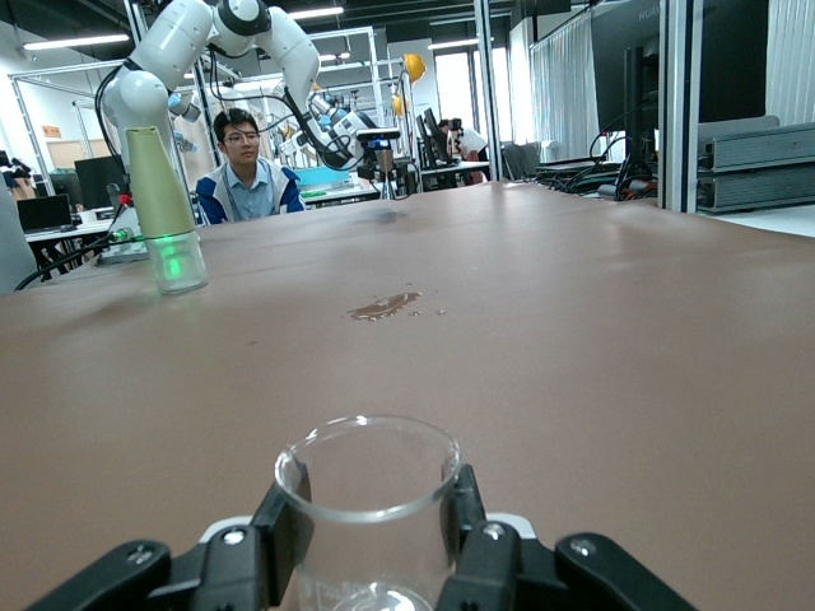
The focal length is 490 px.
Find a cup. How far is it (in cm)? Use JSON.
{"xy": [366, 483], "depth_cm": 16.0}
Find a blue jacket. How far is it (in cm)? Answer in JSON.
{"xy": [213, 194], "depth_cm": 211.2}
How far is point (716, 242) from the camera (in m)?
0.575
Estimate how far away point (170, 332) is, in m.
0.541
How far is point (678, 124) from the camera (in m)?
0.697
